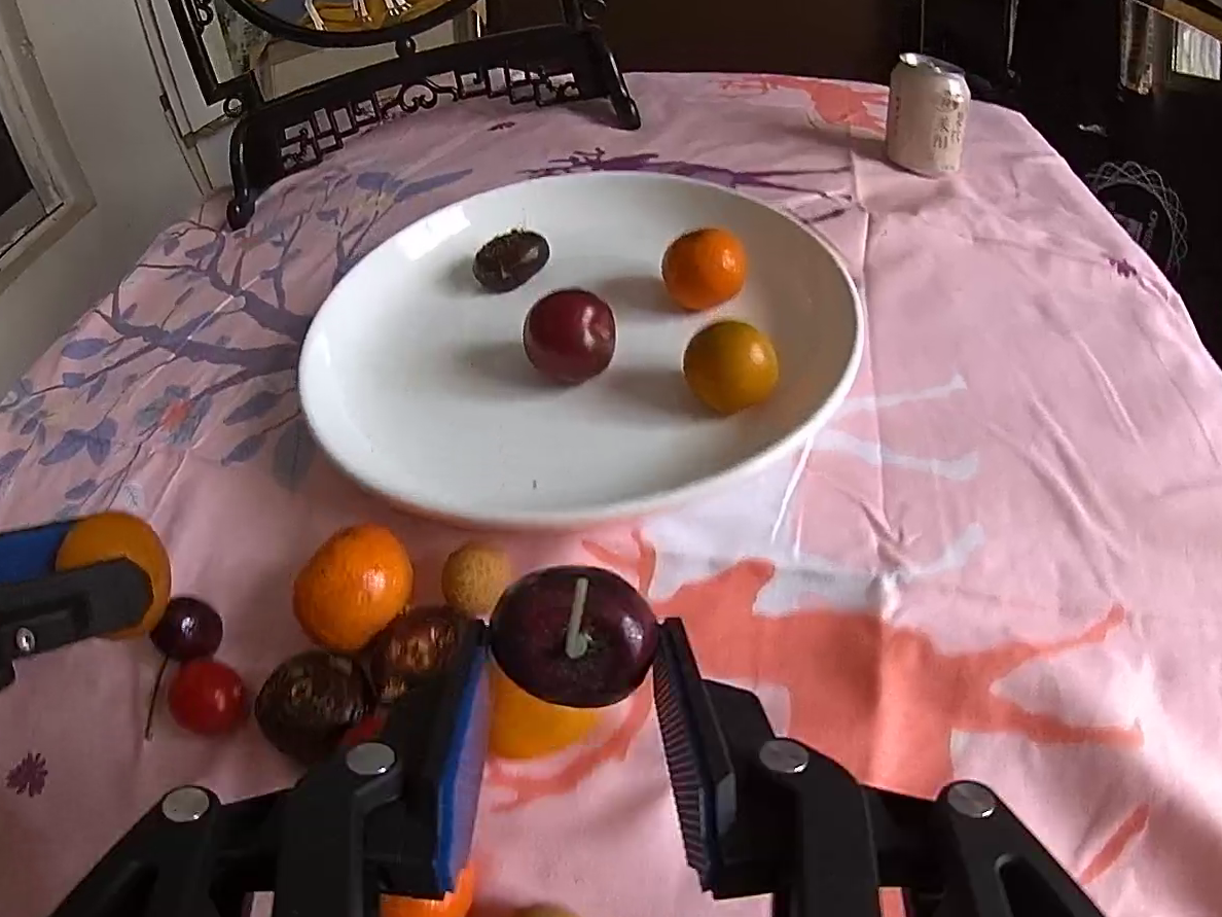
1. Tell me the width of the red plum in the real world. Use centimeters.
About 3.9 cm across.
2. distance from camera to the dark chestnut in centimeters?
The camera is 31.3 cm from the dark chestnut.
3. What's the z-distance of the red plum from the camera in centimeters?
About 25.2 cm from the camera.
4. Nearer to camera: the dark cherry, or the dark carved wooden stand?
The dark cherry, it seems.
